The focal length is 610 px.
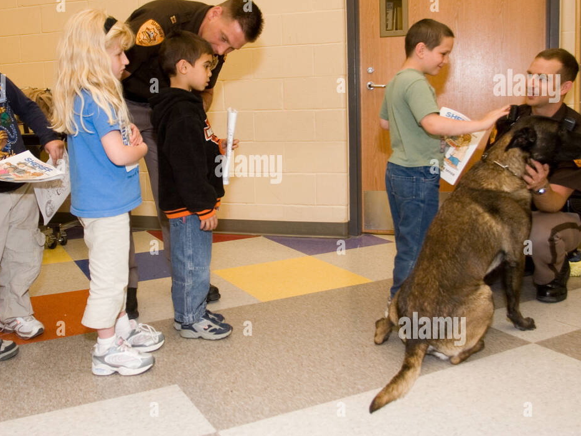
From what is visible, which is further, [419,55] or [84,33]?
[419,55]

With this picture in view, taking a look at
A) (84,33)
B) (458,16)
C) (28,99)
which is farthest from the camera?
(458,16)

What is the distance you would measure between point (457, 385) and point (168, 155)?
135 centimetres

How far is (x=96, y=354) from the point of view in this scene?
2310 millimetres

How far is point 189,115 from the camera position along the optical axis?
237 centimetres

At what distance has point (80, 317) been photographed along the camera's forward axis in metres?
2.91

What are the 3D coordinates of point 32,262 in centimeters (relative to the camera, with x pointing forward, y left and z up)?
(265, 115, -20)

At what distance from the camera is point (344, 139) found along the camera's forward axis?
4.38 metres

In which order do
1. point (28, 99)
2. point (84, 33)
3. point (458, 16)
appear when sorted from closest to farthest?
1. point (84, 33)
2. point (28, 99)
3. point (458, 16)

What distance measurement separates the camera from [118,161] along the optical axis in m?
2.14

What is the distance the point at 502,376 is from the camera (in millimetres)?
2245

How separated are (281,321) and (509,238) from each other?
41.3 inches

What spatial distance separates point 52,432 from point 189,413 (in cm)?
43

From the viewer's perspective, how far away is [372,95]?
173 inches

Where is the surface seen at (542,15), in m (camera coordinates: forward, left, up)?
(4.08, -1.65, 1.33)

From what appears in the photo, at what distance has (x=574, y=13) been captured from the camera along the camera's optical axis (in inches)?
156

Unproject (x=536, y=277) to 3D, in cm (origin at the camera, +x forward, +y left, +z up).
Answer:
(314, -122, -29)

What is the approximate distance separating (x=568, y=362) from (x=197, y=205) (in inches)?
59.5

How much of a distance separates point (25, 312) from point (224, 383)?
3.52ft

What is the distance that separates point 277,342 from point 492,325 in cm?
94

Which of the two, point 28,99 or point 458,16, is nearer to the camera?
point 28,99

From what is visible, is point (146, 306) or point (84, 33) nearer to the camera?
point (84, 33)

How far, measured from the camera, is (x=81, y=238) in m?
4.60
